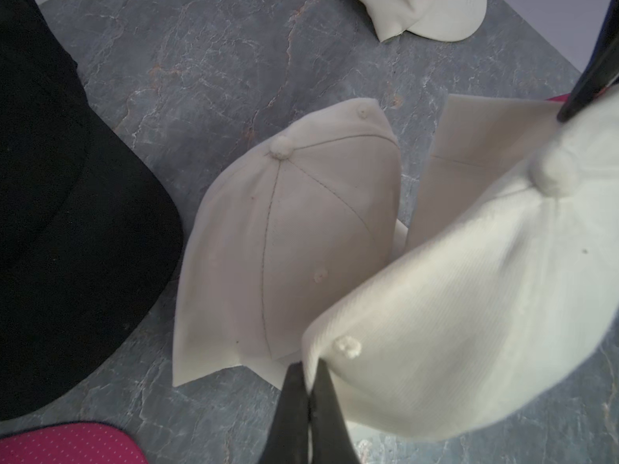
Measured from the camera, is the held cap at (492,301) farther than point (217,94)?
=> no
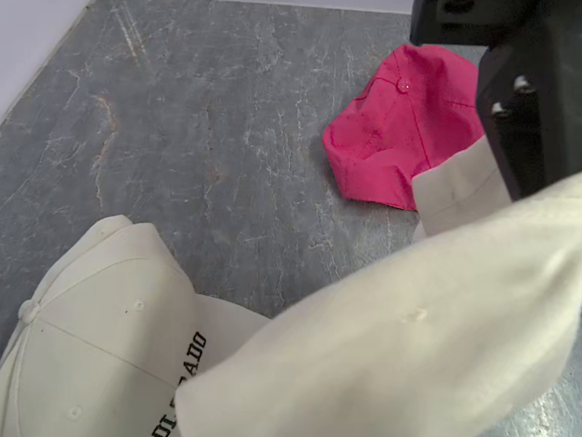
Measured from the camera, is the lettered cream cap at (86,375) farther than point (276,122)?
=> no
